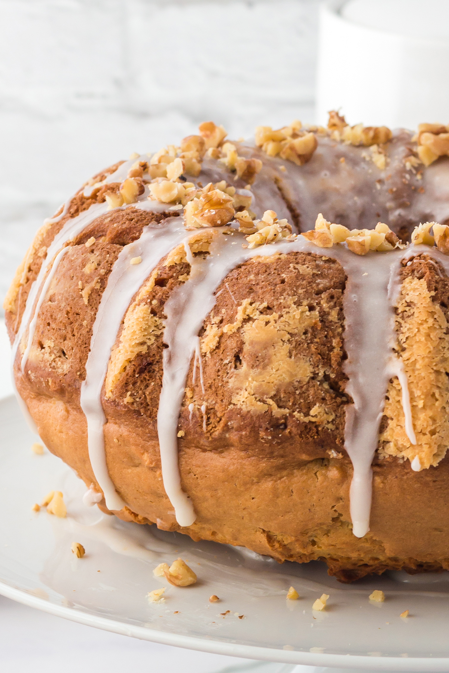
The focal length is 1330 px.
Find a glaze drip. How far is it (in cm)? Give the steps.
Position in the image: (110, 330)
Edges: (107, 505), (150, 204)
Apparent size = √((150 - 107)² + (505 - 204)²) = 304 px
Physical size ≈ 7.5 cm
Distance from the camera = focal length · physical size / apparent size = 1330 · 7.5 / 304 = 32.8 cm
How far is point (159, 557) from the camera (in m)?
0.332
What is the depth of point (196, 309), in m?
0.315
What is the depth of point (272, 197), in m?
0.385
